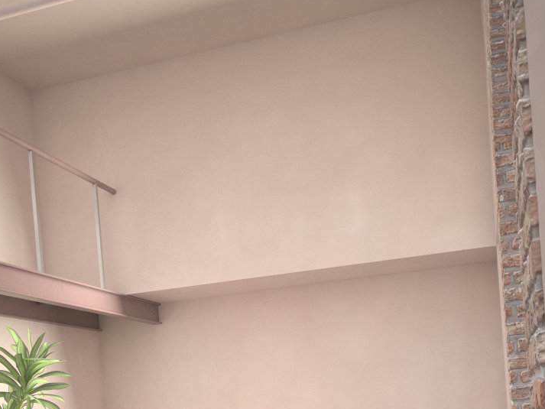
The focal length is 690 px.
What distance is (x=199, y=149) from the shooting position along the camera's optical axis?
6601mm

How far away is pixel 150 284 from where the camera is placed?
645cm

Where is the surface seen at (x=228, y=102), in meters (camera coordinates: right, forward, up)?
(-0.37, 6.62, 0.84)

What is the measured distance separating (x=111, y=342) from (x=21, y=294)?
2268 mm

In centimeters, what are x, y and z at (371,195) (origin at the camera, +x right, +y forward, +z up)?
(82, 601, 7)

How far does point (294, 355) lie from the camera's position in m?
6.56

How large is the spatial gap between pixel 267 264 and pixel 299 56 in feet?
5.73

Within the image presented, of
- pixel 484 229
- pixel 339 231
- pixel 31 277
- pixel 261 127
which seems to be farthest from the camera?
pixel 261 127

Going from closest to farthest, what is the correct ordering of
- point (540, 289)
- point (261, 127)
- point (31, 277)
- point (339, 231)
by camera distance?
point (540, 289)
point (31, 277)
point (339, 231)
point (261, 127)

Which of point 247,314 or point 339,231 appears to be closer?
point 339,231

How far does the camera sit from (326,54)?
21.1 feet

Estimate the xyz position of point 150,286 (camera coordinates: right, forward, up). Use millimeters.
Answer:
(-1118, 6442, -725)

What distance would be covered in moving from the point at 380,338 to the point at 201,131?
2.43 m

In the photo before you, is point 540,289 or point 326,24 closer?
point 540,289

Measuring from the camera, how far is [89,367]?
694 cm

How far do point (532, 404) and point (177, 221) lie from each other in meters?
5.32

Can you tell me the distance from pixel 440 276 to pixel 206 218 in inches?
85.1

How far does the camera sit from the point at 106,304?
619 centimetres

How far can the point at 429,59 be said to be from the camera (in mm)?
6144

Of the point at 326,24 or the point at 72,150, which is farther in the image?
the point at 72,150

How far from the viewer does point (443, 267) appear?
6.34 meters

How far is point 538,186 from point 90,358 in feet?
21.2

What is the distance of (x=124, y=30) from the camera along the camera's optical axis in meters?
6.41
